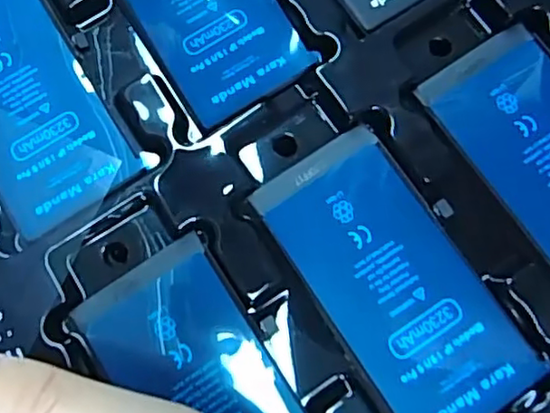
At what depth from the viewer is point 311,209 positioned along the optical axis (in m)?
0.19

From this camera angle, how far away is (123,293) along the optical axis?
7.31 inches

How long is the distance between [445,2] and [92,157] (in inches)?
4.96

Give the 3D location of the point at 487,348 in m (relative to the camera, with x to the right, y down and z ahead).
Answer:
(0.058, 0.038, 0.192)

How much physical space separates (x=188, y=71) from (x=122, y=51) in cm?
2.5

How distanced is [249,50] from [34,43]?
0.07 metres

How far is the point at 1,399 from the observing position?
13.3cm

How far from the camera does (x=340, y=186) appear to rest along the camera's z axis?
0.20 m

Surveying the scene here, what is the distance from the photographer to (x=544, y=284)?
193mm

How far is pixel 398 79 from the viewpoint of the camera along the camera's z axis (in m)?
0.20

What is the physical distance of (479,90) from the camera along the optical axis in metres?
0.20

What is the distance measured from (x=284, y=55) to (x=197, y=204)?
0.183ft

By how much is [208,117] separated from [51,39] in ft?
0.20

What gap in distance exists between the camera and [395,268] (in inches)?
7.56

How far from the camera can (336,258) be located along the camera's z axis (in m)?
0.19

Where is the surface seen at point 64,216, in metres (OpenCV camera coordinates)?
(-0.065, 0.003, 0.186)

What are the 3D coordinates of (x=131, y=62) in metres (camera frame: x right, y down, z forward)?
(-0.048, -0.049, 0.198)
